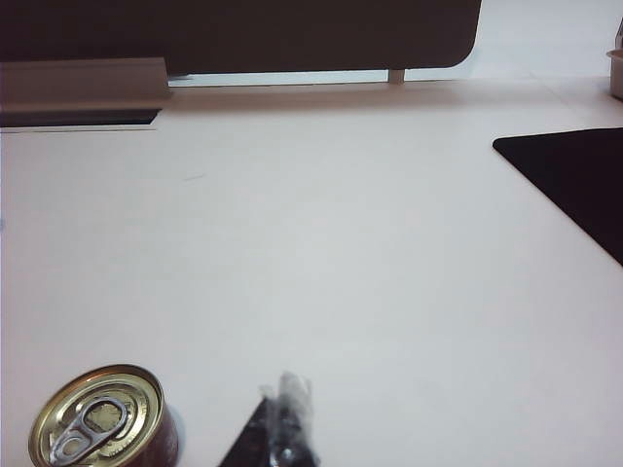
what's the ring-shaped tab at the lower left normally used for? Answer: it's for pulling the lid open.
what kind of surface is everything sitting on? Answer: it's a plain, smooth white tabletop.
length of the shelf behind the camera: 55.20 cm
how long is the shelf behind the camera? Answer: 55.20 cm
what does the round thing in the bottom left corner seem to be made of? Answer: shiny metal
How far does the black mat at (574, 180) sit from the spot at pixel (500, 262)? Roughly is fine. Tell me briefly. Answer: ~6 in
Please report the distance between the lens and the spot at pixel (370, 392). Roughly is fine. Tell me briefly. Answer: Maybe 9 in.
